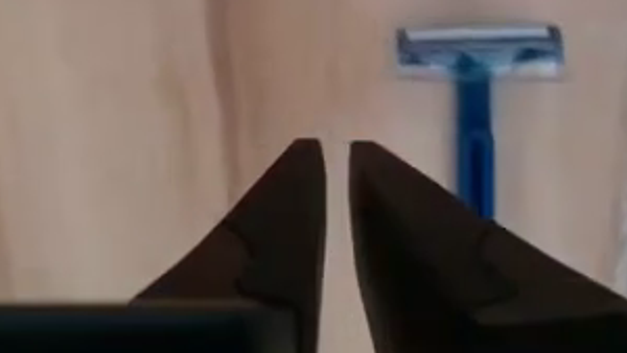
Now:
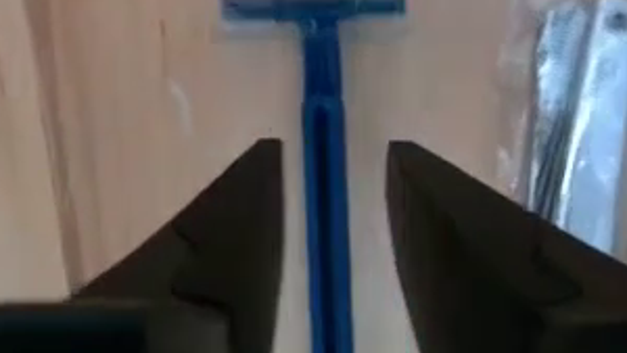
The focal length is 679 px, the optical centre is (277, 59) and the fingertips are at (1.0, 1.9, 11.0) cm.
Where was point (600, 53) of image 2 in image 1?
out of view
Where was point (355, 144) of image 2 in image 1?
[502, 171]
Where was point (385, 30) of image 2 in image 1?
[540, 75]
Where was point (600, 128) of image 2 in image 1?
out of view
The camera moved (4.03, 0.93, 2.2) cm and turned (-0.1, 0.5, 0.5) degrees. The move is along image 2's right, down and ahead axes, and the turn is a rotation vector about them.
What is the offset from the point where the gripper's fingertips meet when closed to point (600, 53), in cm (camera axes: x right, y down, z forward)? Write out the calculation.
Match in image 1: out of view, so can't triangulate
Estimated depth ≈ 15.8 cm
Right of the camera = (x − centre x) × depth ÷ focal length = (600 − 277) × 15.8 ÷ 679 = 7.5 cm
Down from the camera = (y − centre y) × depth ÷ focal length = (53 − 59) × 15.8 ÷ 679 = -0.1 cm
From the fingertips = (right, down, depth) − fingertips = (7.5, -0.1, 15.8) − (1.0, 1.9, 11.0) = (6.5, -2.0, 4.8) cm
Is that point where the fingertips would close? no
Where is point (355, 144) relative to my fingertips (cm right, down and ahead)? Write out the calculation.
Match in image 1: (502, 171)
Lens distortion: small
Without the rotation = (502, 171) rotated by (0.1, -0.5, -0.5) degrees = (496, 168)
Disparity in x = 496 − 355 = 141 px
Pixels from centre = 496 − 277 = 219 px
Depth = (focal length × move right − pixels from centre × move ahead) ÷ disparity = (679 × 4.03 − 219 × 2.2) ÷ 141 = (2736.37 − 481.8) ÷ 141 = 2254.57 ÷ 141 = 16.0 cm
Right of the camera = (x − centre x) × depth ÷ focal length = (355 − 277) × 16.0 ÷ 679 = 1.8 cm
Down from the camera = (y − centre y) × depth ÷ focal length = (144 − 59) × 16.0 ÷ 679 = 2.0 cm
From the fingertips = (right, down, depth) − fingertips = (1.8, 2.0, 16.0) − (1.0, 1.9, 11.0) = (0.8, 0.1, 5.0) cm
Is that point where the fingertips would close? no
